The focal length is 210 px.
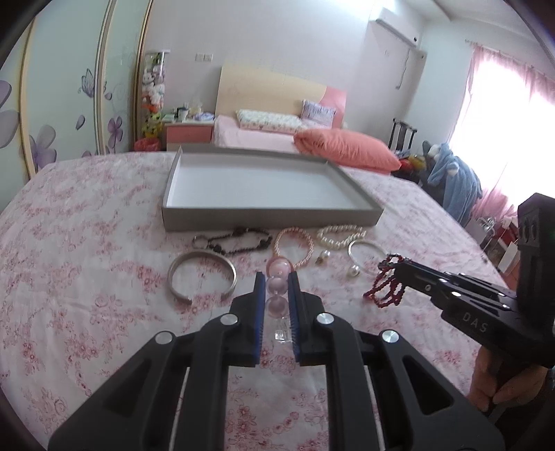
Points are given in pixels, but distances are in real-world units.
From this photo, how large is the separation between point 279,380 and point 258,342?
0.10m

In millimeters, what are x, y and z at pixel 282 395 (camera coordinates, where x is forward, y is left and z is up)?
(122, -4, -126)

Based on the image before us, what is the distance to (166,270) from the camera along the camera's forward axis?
188 mm

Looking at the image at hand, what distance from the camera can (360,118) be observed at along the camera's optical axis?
2437mm

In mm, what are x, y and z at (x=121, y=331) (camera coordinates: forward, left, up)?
(126, 129, -88)

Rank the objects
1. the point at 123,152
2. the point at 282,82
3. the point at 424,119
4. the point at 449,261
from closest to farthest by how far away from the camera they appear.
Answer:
the point at 449,261
the point at 123,152
the point at 282,82
the point at 424,119

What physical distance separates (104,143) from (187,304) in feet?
5.46

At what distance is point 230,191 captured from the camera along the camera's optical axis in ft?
1.06

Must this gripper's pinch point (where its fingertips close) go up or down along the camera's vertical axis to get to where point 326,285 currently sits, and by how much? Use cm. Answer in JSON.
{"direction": "down", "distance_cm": 2.9}

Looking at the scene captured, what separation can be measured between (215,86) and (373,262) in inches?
87.82

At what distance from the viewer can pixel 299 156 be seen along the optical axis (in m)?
0.44

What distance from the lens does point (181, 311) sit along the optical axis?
16.1 cm

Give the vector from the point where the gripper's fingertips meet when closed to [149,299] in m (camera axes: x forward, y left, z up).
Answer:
(0.028, 0.113, -0.031)

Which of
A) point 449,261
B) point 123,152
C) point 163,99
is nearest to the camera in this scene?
point 449,261

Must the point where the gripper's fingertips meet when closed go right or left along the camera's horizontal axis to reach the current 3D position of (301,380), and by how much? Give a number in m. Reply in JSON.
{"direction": "right", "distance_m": 0.020}

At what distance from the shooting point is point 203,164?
37.4 centimetres

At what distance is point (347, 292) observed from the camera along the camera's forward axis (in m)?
0.22

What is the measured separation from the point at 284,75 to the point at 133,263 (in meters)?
2.32

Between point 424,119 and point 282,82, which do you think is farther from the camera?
point 424,119

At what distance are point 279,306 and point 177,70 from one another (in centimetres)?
234.2

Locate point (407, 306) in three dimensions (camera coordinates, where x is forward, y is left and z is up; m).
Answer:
(0.211, -0.160, -0.098)

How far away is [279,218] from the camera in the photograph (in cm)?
26.2

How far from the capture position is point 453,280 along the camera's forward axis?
0.14 metres

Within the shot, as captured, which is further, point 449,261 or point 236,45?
point 236,45

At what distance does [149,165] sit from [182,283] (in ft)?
0.93

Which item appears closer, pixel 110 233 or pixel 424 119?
pixel 110 233

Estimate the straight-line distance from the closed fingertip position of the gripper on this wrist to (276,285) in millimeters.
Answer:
13
